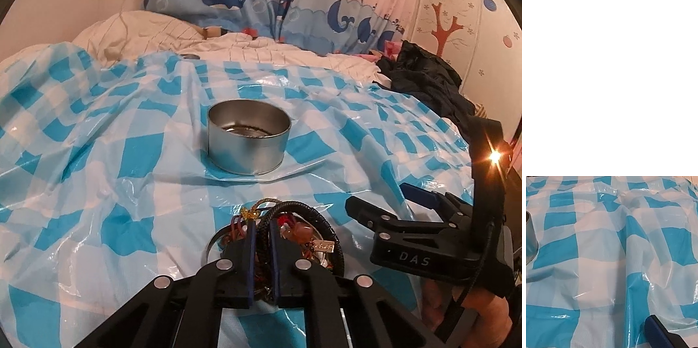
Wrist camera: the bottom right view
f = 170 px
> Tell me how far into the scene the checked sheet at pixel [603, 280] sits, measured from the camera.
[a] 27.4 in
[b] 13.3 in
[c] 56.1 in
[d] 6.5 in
[d] 6.5 in
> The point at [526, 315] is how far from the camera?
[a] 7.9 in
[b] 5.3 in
[b] 5.3 in
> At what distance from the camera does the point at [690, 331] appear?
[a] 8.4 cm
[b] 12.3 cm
[b] 12.3 cm
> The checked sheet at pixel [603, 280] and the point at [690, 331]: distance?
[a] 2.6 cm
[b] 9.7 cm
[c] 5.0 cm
[b] 9.7 cm
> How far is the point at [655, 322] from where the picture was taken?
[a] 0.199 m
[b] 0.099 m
[b] 0.099 m
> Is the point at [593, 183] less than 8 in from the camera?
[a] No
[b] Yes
[a] No
